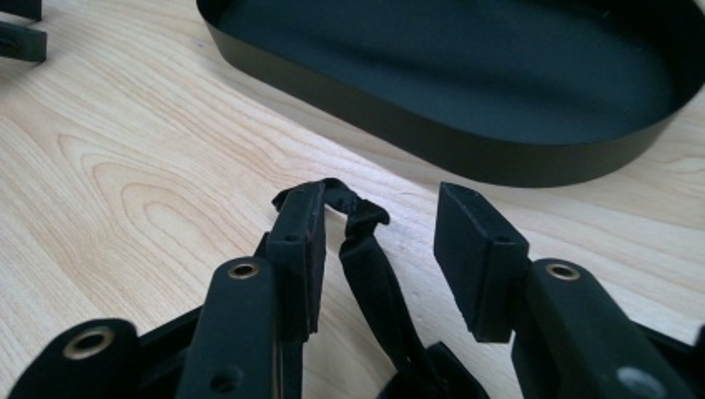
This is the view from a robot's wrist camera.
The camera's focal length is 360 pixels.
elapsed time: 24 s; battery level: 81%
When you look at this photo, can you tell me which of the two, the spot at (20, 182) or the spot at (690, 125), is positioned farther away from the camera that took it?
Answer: spot at (20, 182)
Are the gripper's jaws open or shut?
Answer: The gripper's jaws are open.
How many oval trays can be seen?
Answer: Just one
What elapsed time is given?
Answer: The elapsed time given is 24 s.
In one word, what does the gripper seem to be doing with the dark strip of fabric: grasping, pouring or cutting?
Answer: Grasping
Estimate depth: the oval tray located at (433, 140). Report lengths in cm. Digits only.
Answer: 15.8
